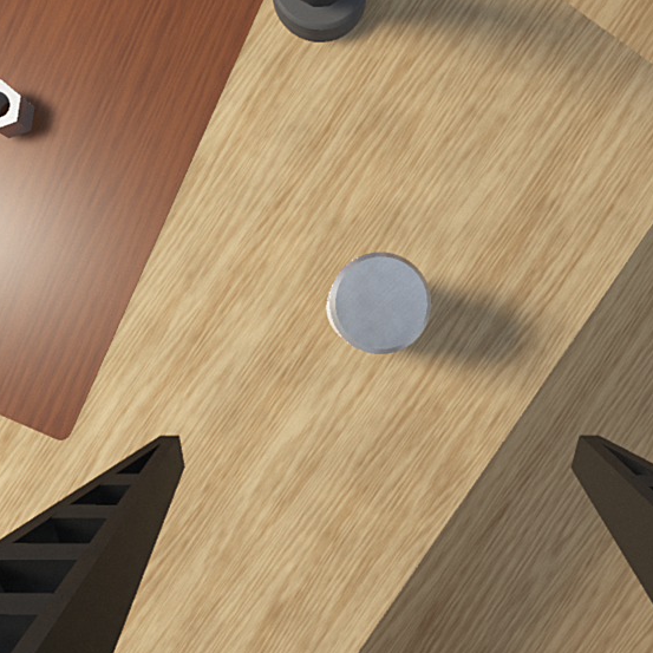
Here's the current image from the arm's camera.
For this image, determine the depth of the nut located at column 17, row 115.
39.0 centimetres

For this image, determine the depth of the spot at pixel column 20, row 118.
39.5 centimetres

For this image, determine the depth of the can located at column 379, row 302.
31.1 centimetres

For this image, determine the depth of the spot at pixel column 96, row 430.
41.8 centimetres

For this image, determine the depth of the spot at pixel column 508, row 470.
111.7 centimetres

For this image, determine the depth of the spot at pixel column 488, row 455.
42.6 centimetres

